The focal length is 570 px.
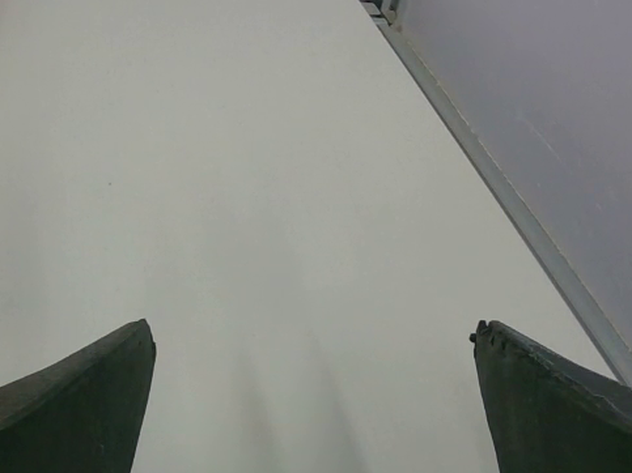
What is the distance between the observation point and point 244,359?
256 mm

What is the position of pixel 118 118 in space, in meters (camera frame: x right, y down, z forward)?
(-0.123, -0.073, 0.357)

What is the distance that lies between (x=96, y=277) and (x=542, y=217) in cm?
31.4

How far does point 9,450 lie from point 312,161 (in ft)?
0.972

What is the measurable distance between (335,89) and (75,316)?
0.831 feet

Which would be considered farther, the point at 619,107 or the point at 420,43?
the point at 420,43

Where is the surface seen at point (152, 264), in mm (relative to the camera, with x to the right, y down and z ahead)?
(-82, 14, 283)

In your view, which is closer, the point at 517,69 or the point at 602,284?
the point at 602,284

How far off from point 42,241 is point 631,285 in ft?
1.134

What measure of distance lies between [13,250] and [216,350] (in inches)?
4.46

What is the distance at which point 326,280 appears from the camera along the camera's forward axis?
29.7cm

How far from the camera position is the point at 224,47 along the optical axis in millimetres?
435

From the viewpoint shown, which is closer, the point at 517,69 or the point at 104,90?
the point at 104,90

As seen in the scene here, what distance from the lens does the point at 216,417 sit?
235 mm

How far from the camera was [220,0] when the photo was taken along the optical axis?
48.5cm

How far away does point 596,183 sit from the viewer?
1.229 feet

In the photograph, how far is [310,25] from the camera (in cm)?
48.2

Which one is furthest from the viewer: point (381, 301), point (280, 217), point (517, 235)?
point (517, 235)

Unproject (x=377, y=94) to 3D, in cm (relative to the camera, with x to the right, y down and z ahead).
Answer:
(4.6, -10.5, 42.7)

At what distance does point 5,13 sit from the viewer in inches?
16.35

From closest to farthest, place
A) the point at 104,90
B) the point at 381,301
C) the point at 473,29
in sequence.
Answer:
1. the point at 381,301
2. the point at 104,90
3. the point at 473,29

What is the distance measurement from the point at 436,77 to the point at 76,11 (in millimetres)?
308

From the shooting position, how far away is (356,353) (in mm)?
269
